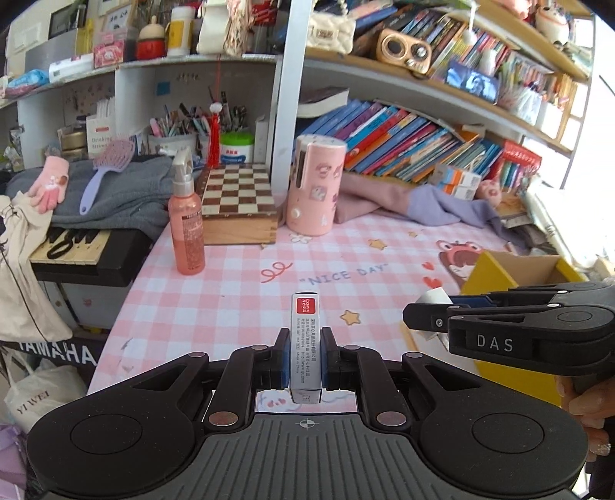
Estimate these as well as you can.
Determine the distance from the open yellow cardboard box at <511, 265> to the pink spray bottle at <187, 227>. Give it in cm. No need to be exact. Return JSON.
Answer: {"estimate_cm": 44}
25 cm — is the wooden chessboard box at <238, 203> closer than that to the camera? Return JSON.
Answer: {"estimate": false}
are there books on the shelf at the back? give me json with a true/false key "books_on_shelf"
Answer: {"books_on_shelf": true}
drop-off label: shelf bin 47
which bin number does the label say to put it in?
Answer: it should go in shelf bin 47.
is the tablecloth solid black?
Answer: no, it's a pink and white checked pattern.
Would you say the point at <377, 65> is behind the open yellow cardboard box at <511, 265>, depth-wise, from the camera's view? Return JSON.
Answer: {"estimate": true}
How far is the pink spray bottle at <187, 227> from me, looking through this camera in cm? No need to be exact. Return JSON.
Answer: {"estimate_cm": 33}
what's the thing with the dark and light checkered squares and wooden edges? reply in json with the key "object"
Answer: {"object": "chessboard"}
